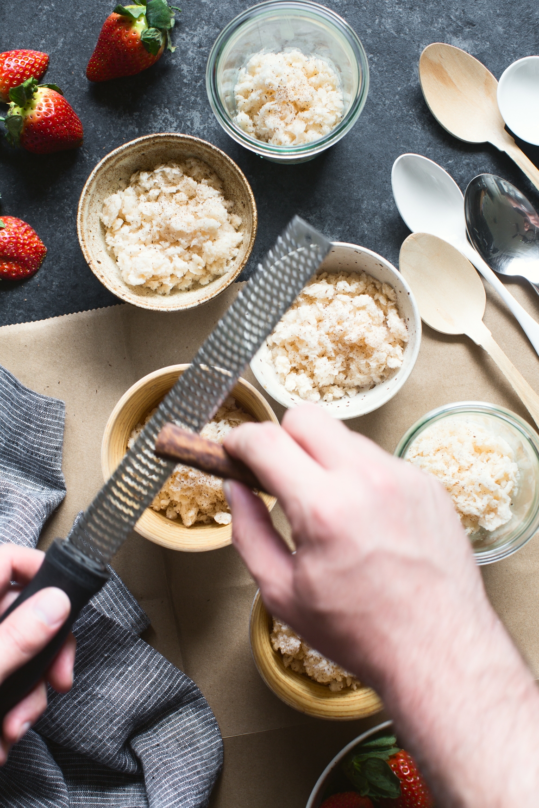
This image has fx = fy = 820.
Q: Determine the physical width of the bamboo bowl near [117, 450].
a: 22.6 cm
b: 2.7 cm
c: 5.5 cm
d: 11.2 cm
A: d
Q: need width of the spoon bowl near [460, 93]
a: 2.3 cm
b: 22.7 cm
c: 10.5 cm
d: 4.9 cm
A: d
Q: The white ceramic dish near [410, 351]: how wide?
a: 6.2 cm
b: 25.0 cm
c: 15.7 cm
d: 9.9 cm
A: d
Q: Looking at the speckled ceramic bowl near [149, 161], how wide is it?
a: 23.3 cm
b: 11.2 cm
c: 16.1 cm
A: b
